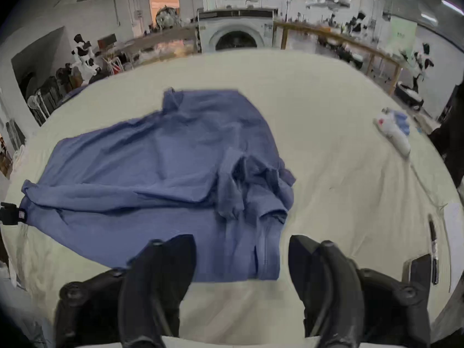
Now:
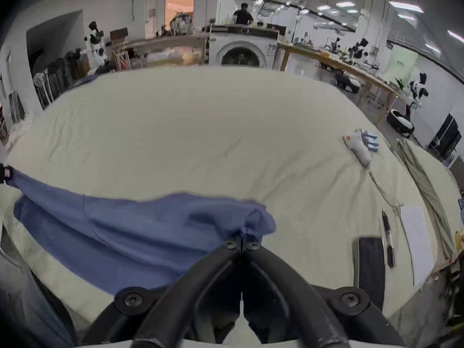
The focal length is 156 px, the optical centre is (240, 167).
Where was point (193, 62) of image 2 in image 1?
[186, 55]
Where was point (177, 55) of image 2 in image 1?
[168, 51]
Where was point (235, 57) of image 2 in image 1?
[229, 43]
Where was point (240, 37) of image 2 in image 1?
[232, 21]
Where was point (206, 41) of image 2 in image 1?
[196, 31]
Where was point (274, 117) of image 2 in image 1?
[288, 102]
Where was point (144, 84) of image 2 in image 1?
[128, 87]
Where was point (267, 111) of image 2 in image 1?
[276, 94]
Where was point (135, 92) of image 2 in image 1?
[118, 97]
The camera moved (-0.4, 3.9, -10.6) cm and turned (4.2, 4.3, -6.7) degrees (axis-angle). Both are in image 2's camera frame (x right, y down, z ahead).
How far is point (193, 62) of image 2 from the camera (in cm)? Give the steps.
Same point in image 1: (186, 55)
Lens distortion: too large to triangulate
Depth ≈ 137.5 cm
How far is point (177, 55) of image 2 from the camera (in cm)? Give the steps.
Same point in image 1: (168, 51)
Lens distortion: too large to triangulate
Depth ≈ 152.2 cm
